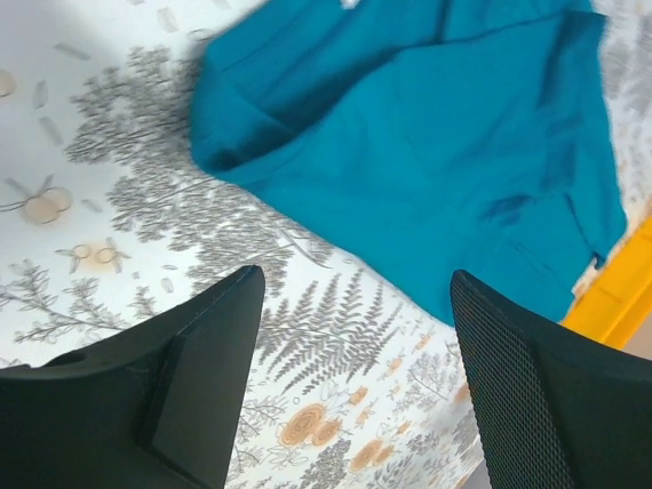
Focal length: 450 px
[INFO] sideways alignment to the teal fabric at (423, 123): Right by 3.9 cm.
[INFO] forward gap from the gripper tips along the approach axis to the teal fabric: 12.6 cm.
